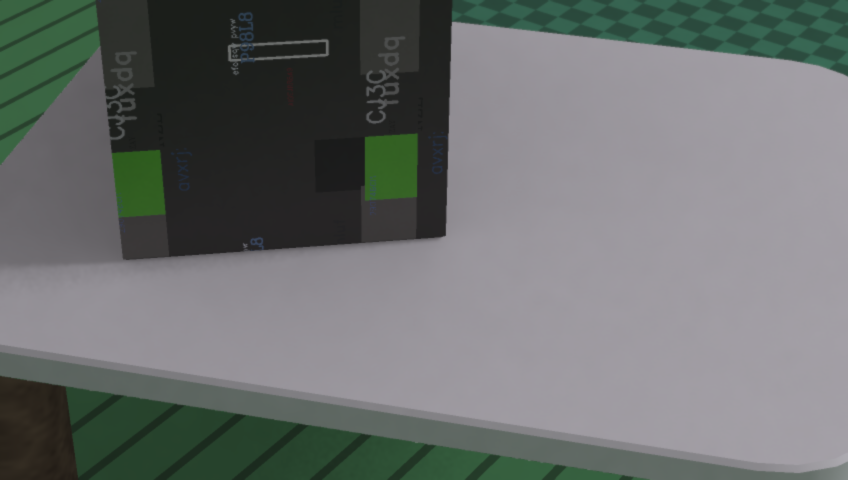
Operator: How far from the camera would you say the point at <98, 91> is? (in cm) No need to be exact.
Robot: 40
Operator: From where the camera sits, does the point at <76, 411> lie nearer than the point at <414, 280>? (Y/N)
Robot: N
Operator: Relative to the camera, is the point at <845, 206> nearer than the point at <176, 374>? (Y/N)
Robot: N
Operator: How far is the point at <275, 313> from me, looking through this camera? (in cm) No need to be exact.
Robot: 33
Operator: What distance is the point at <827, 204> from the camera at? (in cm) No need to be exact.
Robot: 37
